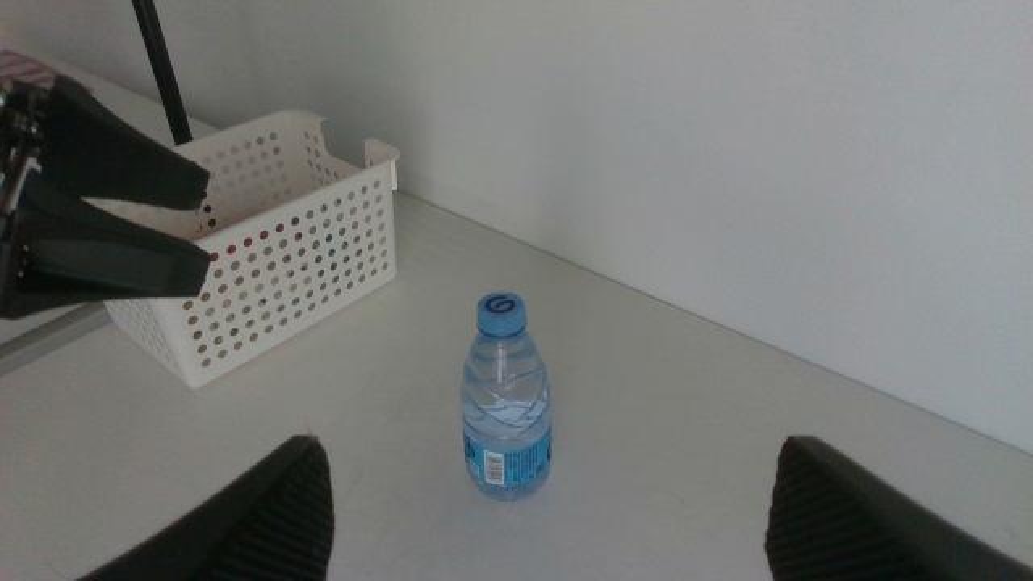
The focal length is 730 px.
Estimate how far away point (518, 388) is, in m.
0.471
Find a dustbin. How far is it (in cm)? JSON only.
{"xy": [259, 242], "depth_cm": 60.9}
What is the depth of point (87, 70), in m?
1.299
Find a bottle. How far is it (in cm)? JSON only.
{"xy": [509, 401], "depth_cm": 47.2}
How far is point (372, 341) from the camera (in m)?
0.694
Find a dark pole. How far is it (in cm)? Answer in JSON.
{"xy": [158, 65], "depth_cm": 70.8}
